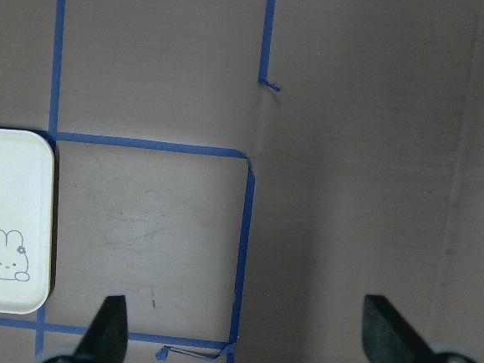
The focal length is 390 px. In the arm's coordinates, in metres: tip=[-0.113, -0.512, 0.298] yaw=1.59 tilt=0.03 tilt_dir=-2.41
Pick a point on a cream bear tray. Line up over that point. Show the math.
Cream bear tray: at (2, 172)
Going straight down, the gripper lands at: (234, 191)
Error right in the image ≈ -0.279 m
Error up in the image ≈ 0.024 m
Image right, in the arm's axes = (cos(yaw), sin(yaw)) = (cos(1.59), sin(1.59)) = (-0.019, 1.000)
Image up, in the arm's axes = (-sin(yaw), cos(yaw)) = (-1.000, -0.019)
Move = error right * image right + error up * image up = -0.279 * (-0.019, 1.000) + 0.024 * (-1.000, -0.019) = (-0.019, -0.279) m
Target = tip + move = (-0.113, -0.512) + (-0.019, -0.279) = (-0.132, -0.791) m
Distance to move = sqrt((-0.019)^2 + (-0.279)^2) = 0.280 m
Lined up before moving (within 0.02 m)? 0.280 >= 0.02, so no
